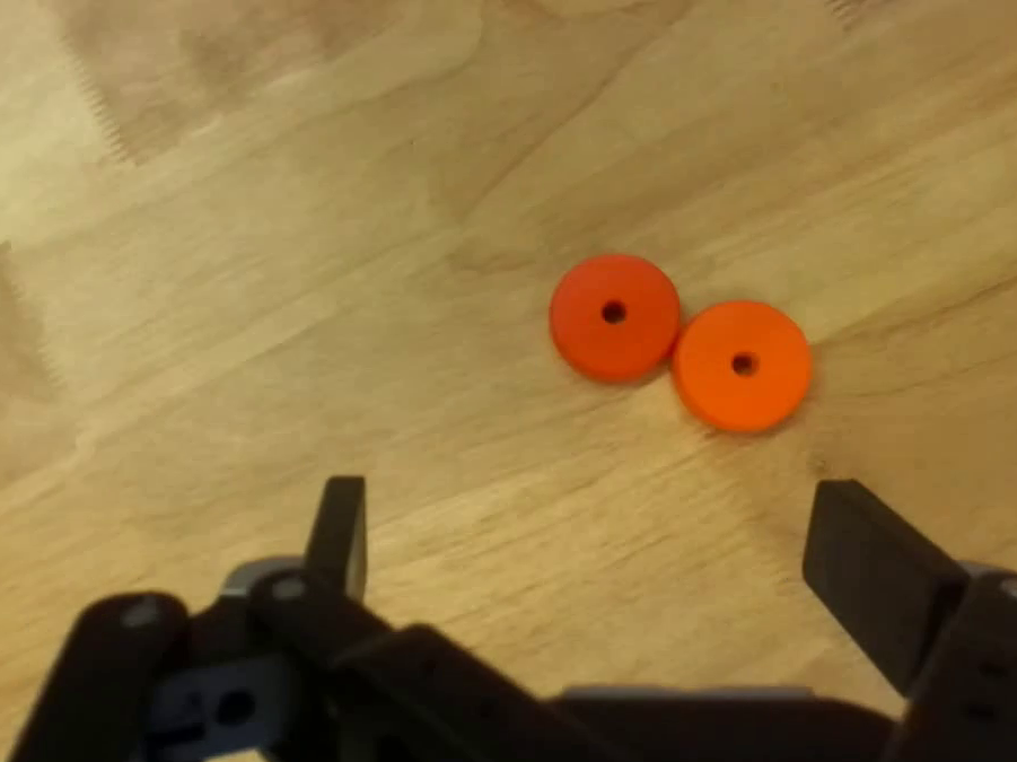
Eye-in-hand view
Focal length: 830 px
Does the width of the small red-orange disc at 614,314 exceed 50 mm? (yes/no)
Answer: no
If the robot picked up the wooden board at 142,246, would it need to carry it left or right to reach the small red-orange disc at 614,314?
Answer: right
